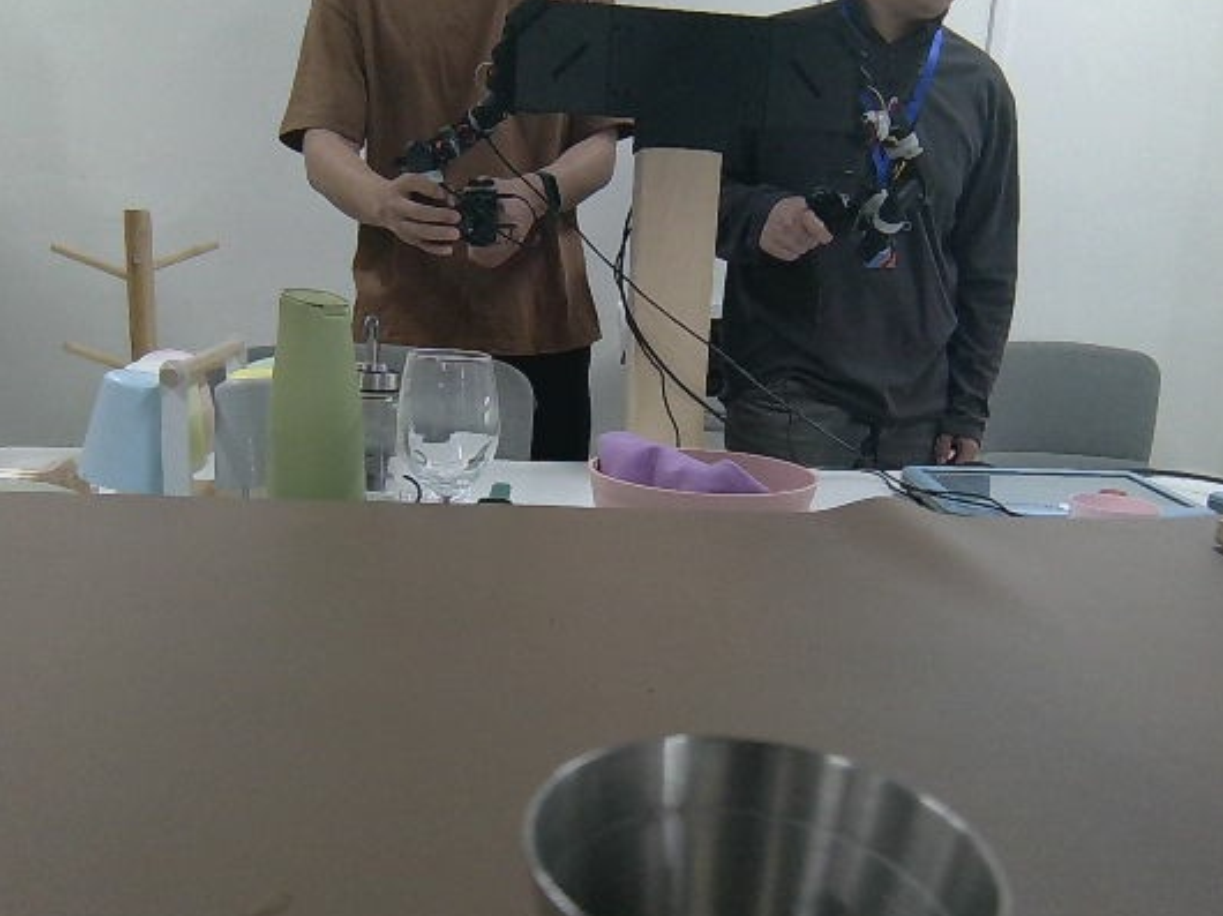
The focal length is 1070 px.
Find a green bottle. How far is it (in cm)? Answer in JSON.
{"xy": [314, 455], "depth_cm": 75.5}
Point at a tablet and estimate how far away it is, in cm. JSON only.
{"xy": [1039, 492], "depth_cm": 124.8}
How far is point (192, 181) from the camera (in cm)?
238.4
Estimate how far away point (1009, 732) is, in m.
0.42
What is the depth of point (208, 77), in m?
2.33
